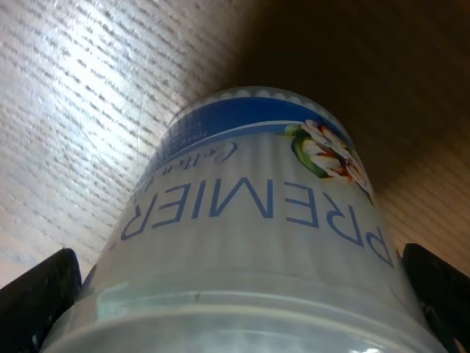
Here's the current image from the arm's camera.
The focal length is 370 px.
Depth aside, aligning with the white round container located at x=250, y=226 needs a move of 3 mm to the right and 32 mm up.
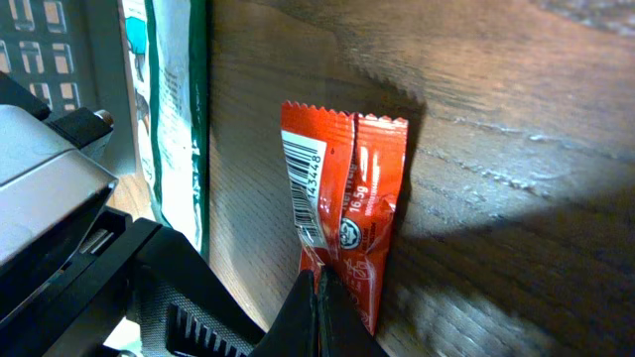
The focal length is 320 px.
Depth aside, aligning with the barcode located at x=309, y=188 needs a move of 1 mm to the left and 31 mm up.
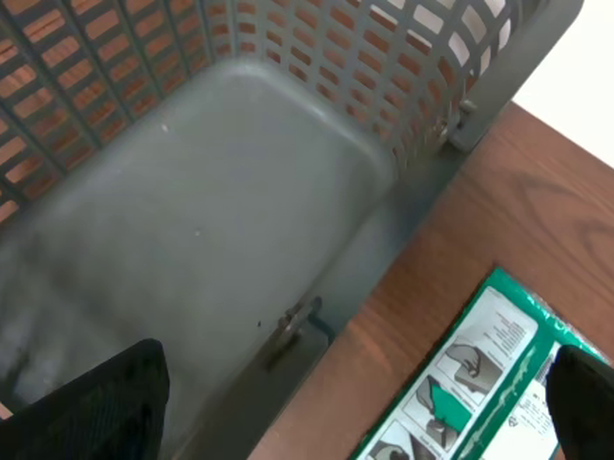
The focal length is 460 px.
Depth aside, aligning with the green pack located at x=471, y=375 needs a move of 99 mm to the right and 240 mm down.
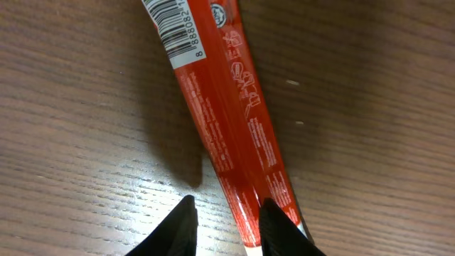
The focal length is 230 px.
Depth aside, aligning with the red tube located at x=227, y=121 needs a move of 0 mm to the right and 36 mm up.
